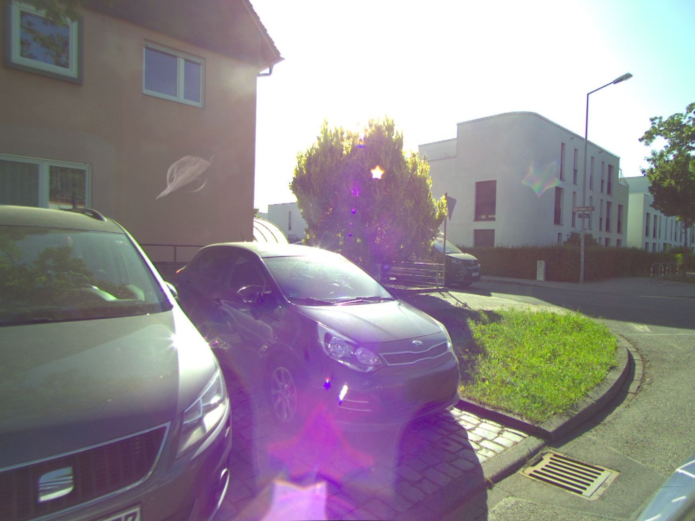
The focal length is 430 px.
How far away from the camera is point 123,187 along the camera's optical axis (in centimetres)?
1027

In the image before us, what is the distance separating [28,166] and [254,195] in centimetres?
538

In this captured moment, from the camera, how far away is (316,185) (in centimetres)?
1128

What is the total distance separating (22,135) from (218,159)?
14.3 ft

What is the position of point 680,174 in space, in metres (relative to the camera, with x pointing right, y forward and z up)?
(17.18, 22.33, 4.26)

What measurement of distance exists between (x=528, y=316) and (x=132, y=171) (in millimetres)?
9529

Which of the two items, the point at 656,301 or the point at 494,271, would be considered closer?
the point at 656,301

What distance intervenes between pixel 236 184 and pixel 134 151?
2.80 meters

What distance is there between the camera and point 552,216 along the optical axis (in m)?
26.9

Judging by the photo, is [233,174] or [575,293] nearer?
[233,174]

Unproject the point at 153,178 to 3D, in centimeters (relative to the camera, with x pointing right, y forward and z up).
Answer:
(-500, 1108, 205)

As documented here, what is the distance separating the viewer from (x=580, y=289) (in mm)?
15835

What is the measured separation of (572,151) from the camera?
28639 millimetres

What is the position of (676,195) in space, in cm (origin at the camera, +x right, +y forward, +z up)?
(1693, 2227, 323)

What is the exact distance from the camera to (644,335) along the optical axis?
7.81 metres

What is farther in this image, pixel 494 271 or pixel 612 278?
pixel 494 271

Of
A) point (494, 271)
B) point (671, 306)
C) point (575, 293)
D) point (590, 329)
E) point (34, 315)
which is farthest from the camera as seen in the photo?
point (494, 271)

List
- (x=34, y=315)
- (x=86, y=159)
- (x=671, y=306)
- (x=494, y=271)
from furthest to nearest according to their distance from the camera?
(x=494, y=271) > (x=671, y=306) > (x=86, y=159) > (x=34, y=315)

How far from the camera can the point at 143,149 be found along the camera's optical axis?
34.5ft

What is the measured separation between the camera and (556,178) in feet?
88.6

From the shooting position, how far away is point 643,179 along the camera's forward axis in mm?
44340

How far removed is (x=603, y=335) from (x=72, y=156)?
437 inches

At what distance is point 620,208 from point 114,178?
3827cm
